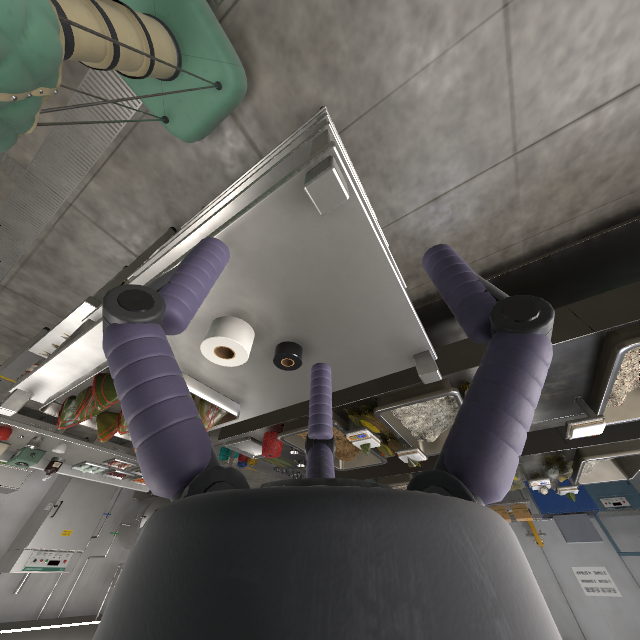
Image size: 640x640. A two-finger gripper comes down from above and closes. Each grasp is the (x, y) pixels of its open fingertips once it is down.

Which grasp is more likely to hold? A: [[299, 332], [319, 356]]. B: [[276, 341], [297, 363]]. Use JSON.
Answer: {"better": "B", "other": "misses"}

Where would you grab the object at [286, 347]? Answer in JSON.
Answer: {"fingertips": [[269, 350], [307, 354]]}

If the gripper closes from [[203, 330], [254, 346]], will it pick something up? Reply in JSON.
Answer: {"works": true}

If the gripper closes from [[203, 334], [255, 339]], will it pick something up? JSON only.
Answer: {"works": true}

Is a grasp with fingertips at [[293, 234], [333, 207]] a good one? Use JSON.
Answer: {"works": false, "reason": "finger_hits_object"}

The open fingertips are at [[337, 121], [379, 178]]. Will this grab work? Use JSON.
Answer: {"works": false, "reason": "misses"}

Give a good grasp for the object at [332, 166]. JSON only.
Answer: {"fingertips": [[304, 199], [350, 167]]}

